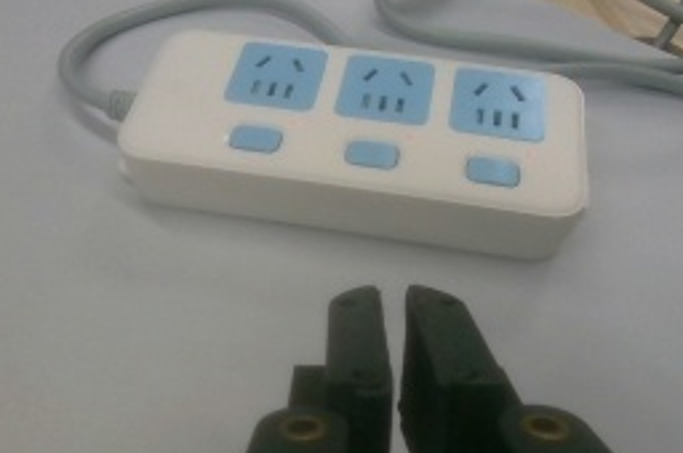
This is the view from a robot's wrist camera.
* **object width the white power strip:** 7.3 cm
* **the white power strip range from camera:** 20.3 cm
* **approx. length of the white power strip:** 16.3 cm
